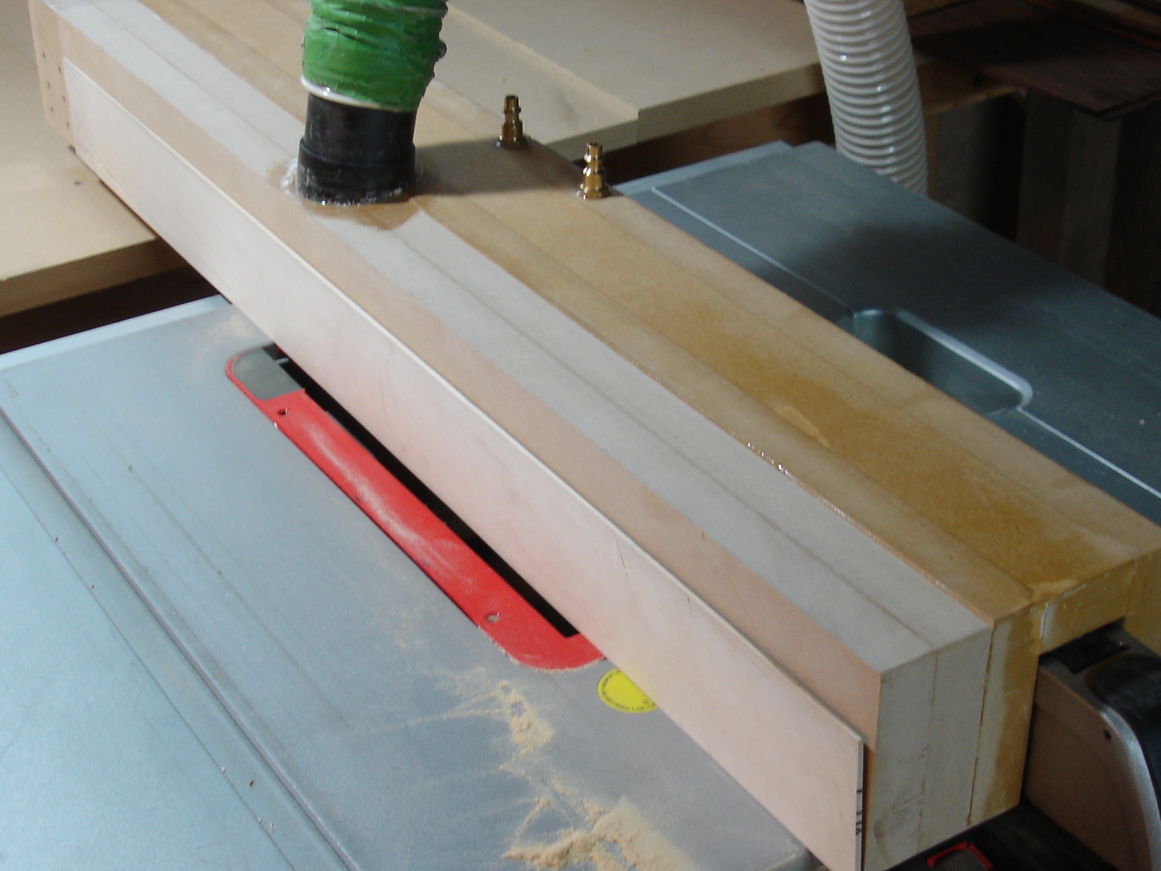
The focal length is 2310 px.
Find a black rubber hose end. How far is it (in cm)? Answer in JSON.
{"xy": [355, 154], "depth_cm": 122.9}
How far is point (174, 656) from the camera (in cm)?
110.3
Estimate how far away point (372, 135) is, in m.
1.226
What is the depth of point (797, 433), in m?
1.057
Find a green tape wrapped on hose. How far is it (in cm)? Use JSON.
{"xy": [372, 42], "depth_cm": 118.3}
